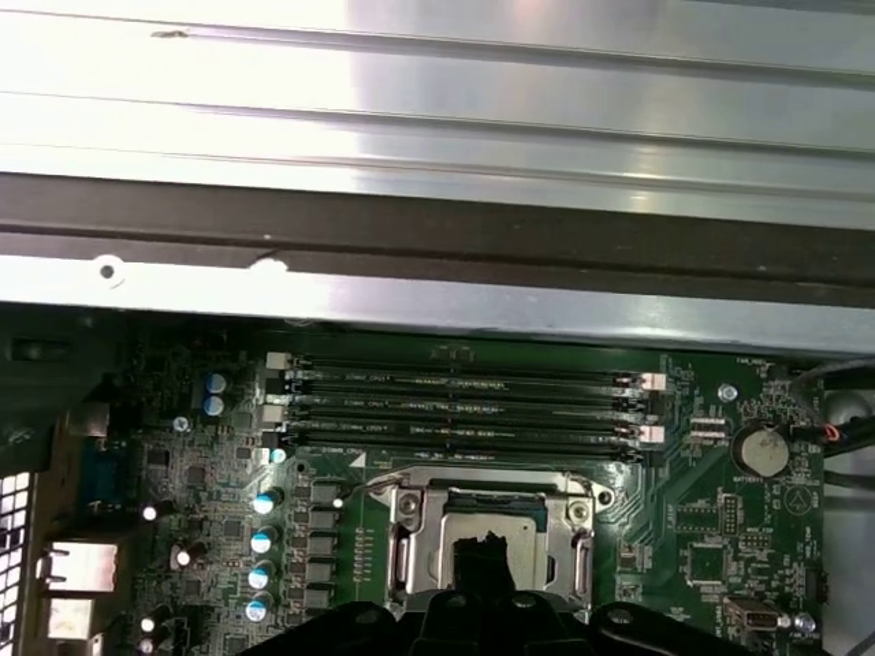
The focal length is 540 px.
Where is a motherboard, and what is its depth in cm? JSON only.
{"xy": [315, 468], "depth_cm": 22.2}
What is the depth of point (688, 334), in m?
0.08
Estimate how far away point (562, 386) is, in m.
0.23
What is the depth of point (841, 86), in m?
0.26
